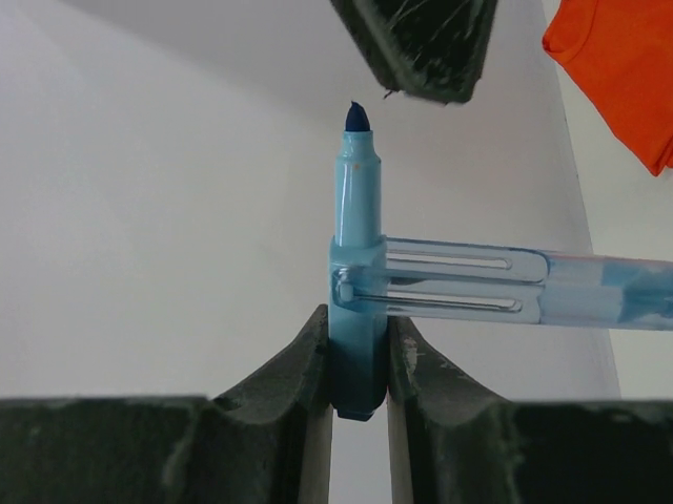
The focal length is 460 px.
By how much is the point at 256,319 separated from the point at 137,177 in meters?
0.293

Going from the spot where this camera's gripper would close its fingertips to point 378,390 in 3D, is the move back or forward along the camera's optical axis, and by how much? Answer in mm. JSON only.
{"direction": "back", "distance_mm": 38}

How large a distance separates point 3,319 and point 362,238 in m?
0.813

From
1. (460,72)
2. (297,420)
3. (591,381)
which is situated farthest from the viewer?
(591,381)

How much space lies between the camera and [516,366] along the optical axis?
65.8 cm

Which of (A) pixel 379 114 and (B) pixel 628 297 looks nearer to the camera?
(B) pixel 628 297

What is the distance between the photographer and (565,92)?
0.654 metres

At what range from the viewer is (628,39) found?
18.20 inches

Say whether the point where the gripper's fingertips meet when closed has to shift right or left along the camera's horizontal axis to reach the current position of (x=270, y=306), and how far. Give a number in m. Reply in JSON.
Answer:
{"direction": "left", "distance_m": 0.107}

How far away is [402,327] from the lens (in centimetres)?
11.5

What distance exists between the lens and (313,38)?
742 millimetres

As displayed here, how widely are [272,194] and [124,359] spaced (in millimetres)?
334

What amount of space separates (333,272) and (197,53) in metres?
0.760

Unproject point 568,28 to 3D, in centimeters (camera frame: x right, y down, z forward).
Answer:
(30.2, -29.2, 56.9)

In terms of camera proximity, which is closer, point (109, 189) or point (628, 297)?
point (628, 297)

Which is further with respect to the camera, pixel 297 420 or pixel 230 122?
pixel 230 122

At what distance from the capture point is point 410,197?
70.0 centimetres

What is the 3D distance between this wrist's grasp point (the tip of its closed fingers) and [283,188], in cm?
58.7

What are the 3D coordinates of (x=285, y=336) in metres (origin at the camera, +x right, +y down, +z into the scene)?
(-0.075, 0.127, 0.689)

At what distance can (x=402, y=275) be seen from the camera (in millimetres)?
104

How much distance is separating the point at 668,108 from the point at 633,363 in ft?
1.086

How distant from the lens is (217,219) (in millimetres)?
718

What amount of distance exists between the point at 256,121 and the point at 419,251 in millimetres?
678

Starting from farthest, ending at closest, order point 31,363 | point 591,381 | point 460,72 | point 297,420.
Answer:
point 31,363, point 591,381, point 460,72, point 297,420

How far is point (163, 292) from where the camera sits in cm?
71.1

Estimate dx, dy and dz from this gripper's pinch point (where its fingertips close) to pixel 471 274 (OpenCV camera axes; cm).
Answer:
(2.2, -1.4, -4.8)

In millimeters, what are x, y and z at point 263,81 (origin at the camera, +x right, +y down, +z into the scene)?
(-116, -275, 740)
